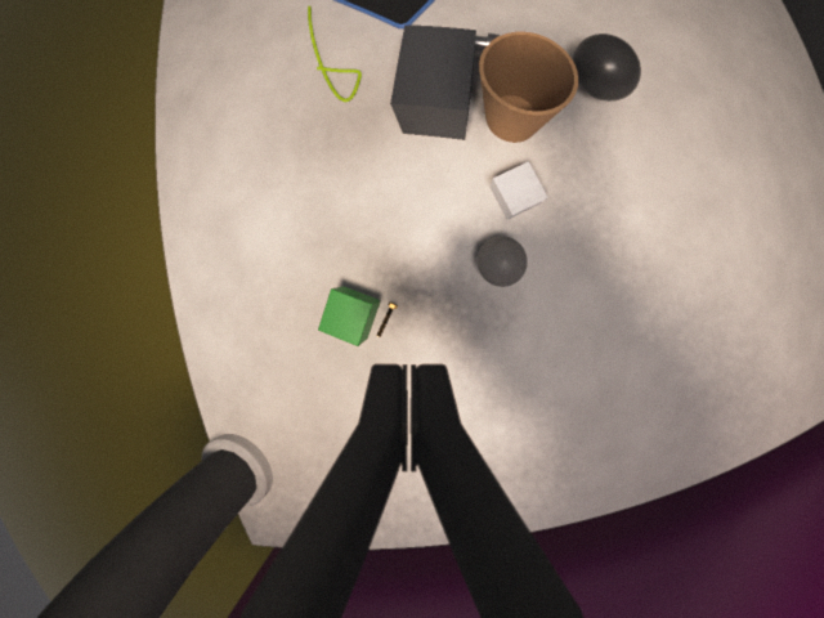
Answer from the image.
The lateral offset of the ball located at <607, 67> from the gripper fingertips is 16.8 centimetres right.
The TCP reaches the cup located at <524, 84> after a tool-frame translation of 10.4 centimetres right, 10.8 centimetres up and 25.3 centimetres forward.
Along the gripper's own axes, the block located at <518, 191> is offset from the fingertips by 9.0 centimetres right, 1.7 centimetres up and 20.5 centimetres forward.
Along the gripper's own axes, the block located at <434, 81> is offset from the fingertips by 2.1 centimetres right, 10.3 centimetres up and 21.5 centimetres forward.
